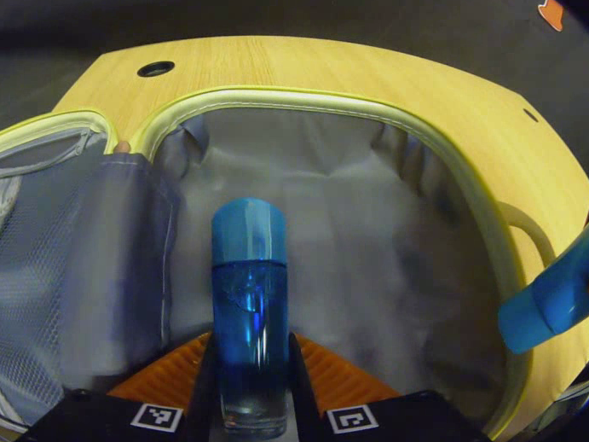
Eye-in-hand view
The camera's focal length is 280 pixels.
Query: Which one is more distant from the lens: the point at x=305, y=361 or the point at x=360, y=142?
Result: The point at x=360, y=142 lies farther out.
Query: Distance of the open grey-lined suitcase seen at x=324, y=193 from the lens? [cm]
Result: 22.5 centimeters from the camera.
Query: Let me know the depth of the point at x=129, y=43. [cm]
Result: Somewhere near 36.3 centimeters.
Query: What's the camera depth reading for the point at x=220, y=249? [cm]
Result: Roughly 14.2 centimeters from the viewpoint.
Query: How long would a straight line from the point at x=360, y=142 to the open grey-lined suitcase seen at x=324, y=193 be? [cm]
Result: I'd say 5.9 centimeters.
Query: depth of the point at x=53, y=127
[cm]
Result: The point at x=53, y=127 sits about 15.4 centimeters away.
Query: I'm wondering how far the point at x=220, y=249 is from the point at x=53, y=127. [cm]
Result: approx 20.0 centimeters
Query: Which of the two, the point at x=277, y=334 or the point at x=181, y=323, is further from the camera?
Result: The point at x=181, y=323 is the more distant one.
